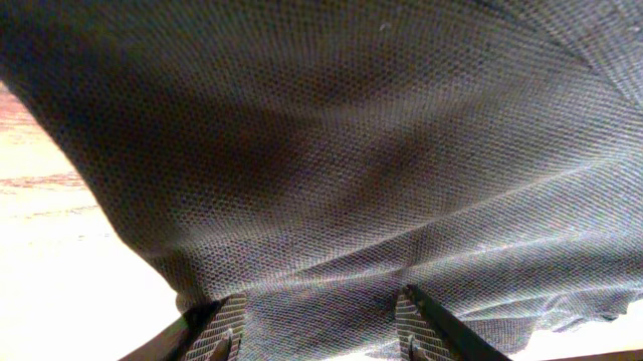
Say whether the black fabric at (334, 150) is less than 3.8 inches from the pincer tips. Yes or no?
yes

